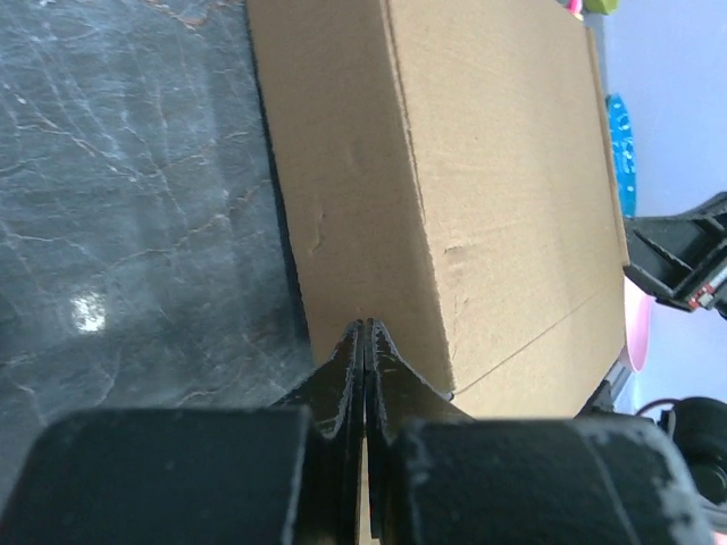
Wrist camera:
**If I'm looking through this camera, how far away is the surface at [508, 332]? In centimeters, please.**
approx. 17.8cm

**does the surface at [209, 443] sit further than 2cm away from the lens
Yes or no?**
yes

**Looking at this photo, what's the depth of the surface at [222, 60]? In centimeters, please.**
approx. 16.4cm

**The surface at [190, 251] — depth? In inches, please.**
approx. 6.0in

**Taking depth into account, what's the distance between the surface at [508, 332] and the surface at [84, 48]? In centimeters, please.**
approx. 17.3cm

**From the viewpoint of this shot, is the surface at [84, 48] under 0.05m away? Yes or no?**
no

